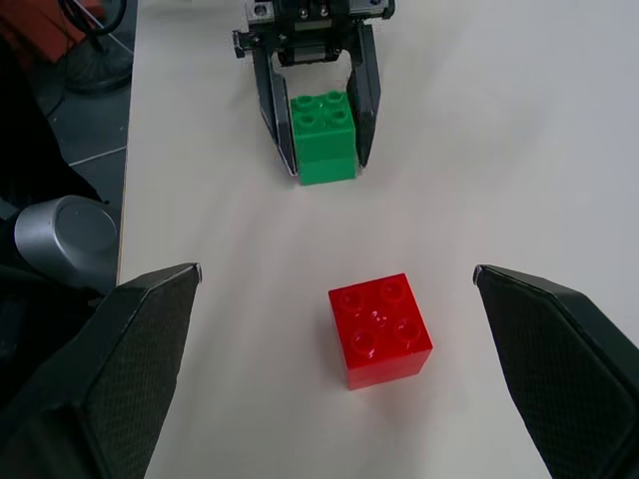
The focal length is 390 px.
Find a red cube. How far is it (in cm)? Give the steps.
Pixel: (386, 346)
Endpoints: (340, 340), (422, 320)
Span in the image = sqrt((422 - 340)^2 + (340 - 320)^2) = 84 px
Actual span ≈ 2.8 cm
Depth = focal length * actual span / span in the image = 390 * 2.8 / 84 = 13.0 cm
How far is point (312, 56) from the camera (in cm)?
22.6
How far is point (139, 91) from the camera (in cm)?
27.9
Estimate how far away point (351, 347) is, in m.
0.128
